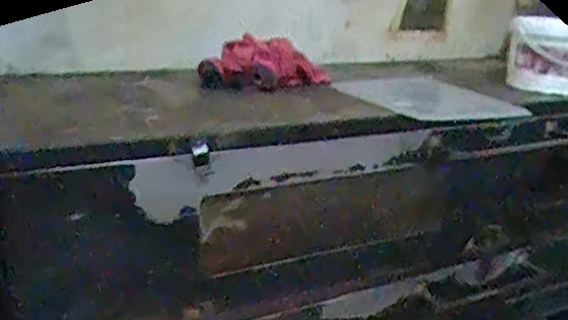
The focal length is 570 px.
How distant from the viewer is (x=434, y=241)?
1.276 m

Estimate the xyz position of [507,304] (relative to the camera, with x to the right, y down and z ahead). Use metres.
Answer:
(0.567, 0.366, 1.455)

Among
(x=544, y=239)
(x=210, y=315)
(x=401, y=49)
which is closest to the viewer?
(x=210, y=315)

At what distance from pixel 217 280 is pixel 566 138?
2.960 ft

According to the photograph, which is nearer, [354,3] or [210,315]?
[210,315]

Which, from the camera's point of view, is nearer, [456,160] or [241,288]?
[241,288]

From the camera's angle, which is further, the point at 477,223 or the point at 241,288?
the point at 477,223

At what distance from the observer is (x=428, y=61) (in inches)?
68.48

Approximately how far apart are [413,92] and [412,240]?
652 millimetres

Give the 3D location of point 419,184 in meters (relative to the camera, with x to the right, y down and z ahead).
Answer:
(0.279, 0.051, 1.184)

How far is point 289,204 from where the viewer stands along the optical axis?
103.8cm

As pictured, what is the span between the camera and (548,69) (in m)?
1.295

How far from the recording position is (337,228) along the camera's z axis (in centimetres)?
110.3

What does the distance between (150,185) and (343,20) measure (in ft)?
3.024

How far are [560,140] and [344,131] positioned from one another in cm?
62.3

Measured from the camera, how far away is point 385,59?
5.493ft

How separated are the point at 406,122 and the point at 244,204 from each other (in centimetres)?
35.0

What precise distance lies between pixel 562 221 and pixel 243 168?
3.045ft

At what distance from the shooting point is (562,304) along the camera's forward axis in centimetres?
151.7

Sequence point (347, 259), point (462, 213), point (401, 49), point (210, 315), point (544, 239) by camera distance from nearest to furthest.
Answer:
point (210, 315), point (347, 259), point (462, 213), point (544, 239), point (401, 49)

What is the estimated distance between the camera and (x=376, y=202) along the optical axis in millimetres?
1136

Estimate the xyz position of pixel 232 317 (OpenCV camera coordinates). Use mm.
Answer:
(-96, 295, 1075)

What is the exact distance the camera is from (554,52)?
4.246ft
